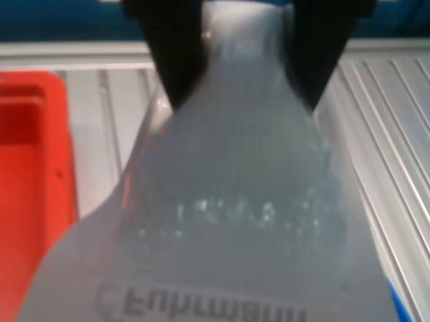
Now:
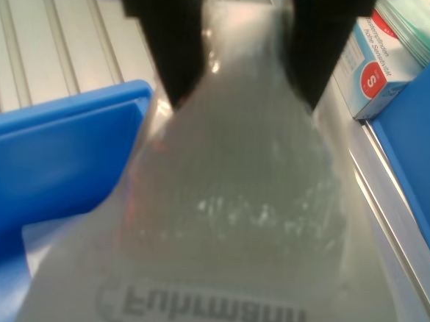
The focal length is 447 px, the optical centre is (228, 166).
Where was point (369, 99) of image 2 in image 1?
out of view
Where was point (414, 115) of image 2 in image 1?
out of view
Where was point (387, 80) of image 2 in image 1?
out of view
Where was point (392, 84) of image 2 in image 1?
out of view
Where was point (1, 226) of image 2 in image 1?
out of view
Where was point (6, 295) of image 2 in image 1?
out of view
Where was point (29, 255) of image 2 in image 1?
out of view
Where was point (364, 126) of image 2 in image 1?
out of view
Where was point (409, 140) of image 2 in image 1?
out of view
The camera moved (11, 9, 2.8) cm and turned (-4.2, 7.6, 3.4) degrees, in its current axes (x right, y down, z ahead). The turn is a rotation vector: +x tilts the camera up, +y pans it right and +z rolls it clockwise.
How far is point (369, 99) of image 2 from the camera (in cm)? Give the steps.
Same point in image 1: out of view, so can't triangulate
Estimated depth: about 45.3 cm
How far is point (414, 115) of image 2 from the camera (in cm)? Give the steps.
Same point in image 1: out of view, so can't triangulate
Estimated depth: about 43.2 cm
